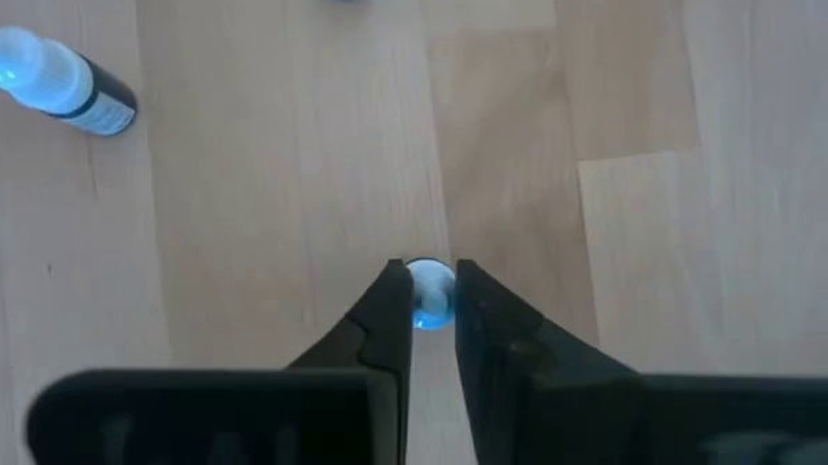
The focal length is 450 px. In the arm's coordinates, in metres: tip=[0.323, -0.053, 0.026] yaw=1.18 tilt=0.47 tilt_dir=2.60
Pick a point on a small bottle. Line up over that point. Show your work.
Small bottle: at (51, 78)
Where the gripper would land: (431, 293)
Gap right in the picture ≈ -0.092 m
Gap up in the picture ≈ 0.052 m
Picture right, in the arm's axes = (cos(yaw), sin(yaw)) = (cos(1.18), sin(1.18)) = (0.381, 0.925)
Picture up, in the arm's axes = (-sin(yaw), cos(yaw)) = (-0.925, 0.381)
Move = gap right × picture right + gap up × picture up = -0.092 × (0.381, 0.925) + 0.052 × (-0.925, 0.381) = (-0.083, -0.065) m
Goal = tip + move = (0.323, -0.053) + (-0.083, -0.065) = (0.240, -0.118) m
Distance to move = √((-0.083)² + (-0.065)²) = 0.105 m
Lined up before moving (within 0.02 m)? 0.105 ≥ 0.02, so no
